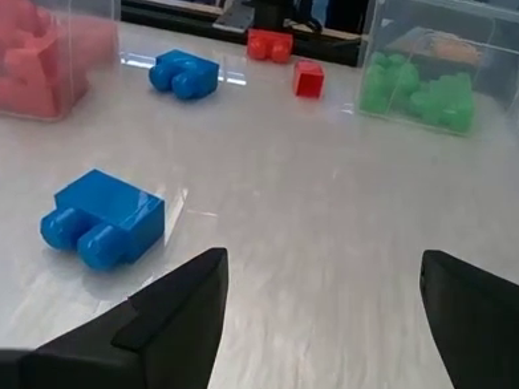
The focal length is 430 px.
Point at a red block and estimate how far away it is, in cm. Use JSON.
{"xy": [271, 44], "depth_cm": 61.0}
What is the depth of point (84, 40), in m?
0.43
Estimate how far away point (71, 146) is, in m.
0.39
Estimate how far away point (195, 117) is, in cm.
46.3
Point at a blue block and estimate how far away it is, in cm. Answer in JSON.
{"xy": [105, 219], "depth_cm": 27.6}
